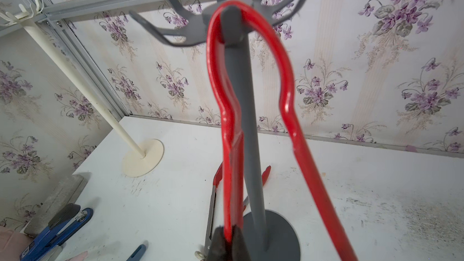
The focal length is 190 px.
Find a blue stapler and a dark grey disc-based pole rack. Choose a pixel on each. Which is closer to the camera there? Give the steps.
Blue stapler: pixel (60, 229), depth ≈ 46.8 cm
Dark grey disc-based pole rack: pixel (282, 260), depth ≈ 35.9 cm
Comparison: 35.9 < 46.8
Answer: dark grey disc-based pole rack
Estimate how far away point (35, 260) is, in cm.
44.7
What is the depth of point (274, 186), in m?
0.462
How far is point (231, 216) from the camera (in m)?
0.087
